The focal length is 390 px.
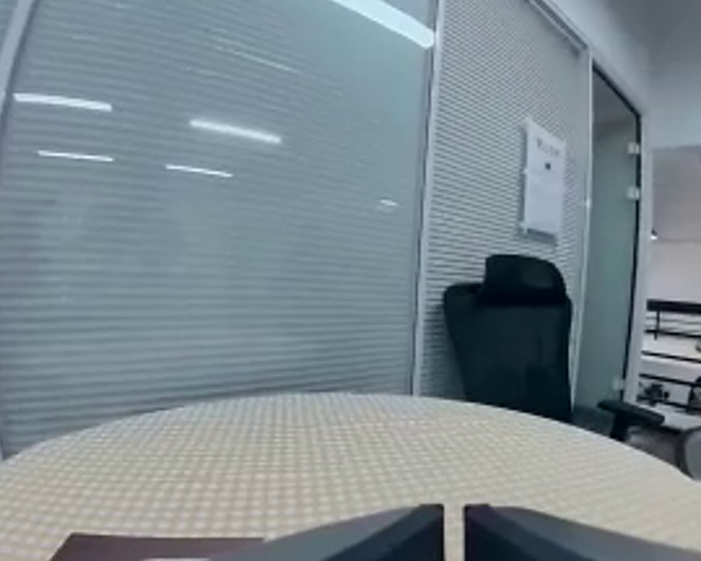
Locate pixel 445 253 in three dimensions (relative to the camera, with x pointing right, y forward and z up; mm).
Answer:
(303, 1239, 92)

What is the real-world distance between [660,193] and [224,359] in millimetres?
3775

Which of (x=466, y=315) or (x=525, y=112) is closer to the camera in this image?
(x=466, y=315)

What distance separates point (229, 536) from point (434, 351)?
96.0cm

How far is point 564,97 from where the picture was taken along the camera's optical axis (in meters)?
1.600

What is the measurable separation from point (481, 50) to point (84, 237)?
136.3cm

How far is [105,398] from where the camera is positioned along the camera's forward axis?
768 mm

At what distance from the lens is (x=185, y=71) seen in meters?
0.829

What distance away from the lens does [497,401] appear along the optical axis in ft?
3.736

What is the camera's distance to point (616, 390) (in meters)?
2.225

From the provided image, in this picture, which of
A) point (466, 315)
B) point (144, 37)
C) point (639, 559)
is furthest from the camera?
point (466, 315)

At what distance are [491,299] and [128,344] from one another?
99.6 centimetres

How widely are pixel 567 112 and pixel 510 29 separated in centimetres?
50.4

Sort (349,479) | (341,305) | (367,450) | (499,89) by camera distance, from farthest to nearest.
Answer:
(499,89) > (341,305) > (367,450) > (349,479)

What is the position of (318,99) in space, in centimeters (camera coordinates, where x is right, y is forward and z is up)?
(-9.5, 99.7, 46.7)

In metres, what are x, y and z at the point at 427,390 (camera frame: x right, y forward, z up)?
(0.241, 1.215, -0.358)

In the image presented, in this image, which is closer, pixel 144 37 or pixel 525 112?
pixel 144 37

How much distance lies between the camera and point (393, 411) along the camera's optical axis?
0.747 meters

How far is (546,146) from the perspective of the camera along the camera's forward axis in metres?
1.505

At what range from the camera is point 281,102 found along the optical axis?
94.9 cm

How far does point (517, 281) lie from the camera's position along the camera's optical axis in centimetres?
118.0

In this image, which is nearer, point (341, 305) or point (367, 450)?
point (367, 450)

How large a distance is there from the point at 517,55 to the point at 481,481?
5.307ft
